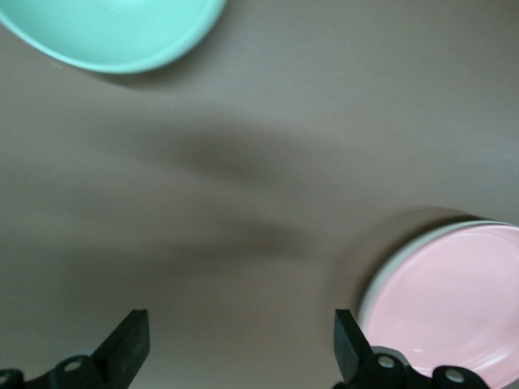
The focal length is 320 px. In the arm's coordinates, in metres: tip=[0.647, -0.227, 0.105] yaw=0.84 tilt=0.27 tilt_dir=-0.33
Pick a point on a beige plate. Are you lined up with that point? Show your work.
Beige plate: at (454, 300)
Going straight down, the gripper lands at: (235, 228)
Gap right in the picture ≈ 0.207 m
Gap up in the picture ≈ -0.084 m
Picture right, in the arm's axes = (cos(yaw), sin(yaw)) = (cos(0.84), sin(0.84)) = (0.667, 0.745)
Picture up, in the arm's axes = (-sin(yaw), cos(yaw)) = (-0.745, 0.667)
Move = gap right × picture right + gap up × picture up = 0.207 × (0.667, 0.745) + (-0.084) × (-0.745, 0.667) = (0.201, 0.098) m
Goal = tip + move = (0.647, -0.227) + (0.201, 0.098) = (0.848, -0.129) m
Distance to move = √(0.201² + 0.098²) = 0.224 m
Lined up (within 0.02 m)? 0.224 ≥ 0.02, so no
